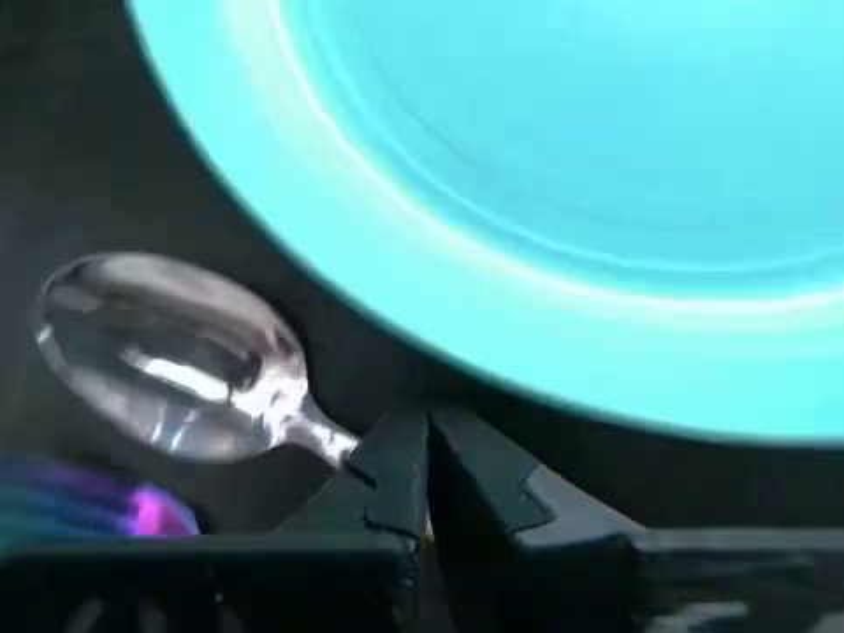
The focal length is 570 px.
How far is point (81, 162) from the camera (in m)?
0.152
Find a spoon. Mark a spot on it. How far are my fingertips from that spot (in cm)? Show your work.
Where the fingertips would meet: at (430, 416), depth ≈ 10.9 cm
Spoon: at (176, 357), depth ≈ 13.4 cm
Forward = object depth - fingertip depth = 13.4 - 10.9 = 2.5 cm
Right of the fingertips ≈ -5.7 cm
Down from the fingertips ≈ -0.9 cm
Total distance = √(forward² + right² + down²) = √(2.5² + (-5.7)² + (-0.9)²) = 6.3 cm
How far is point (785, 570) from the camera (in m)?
0.035
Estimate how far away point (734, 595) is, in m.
0.035
